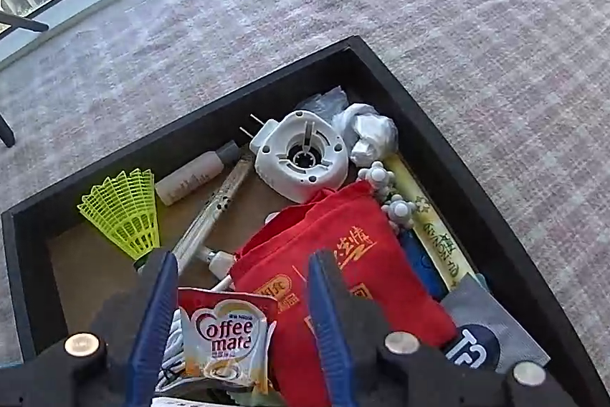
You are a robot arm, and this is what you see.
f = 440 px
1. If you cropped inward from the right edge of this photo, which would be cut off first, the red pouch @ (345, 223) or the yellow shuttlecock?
The red pouch.
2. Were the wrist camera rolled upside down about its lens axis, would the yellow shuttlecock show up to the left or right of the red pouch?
Right.
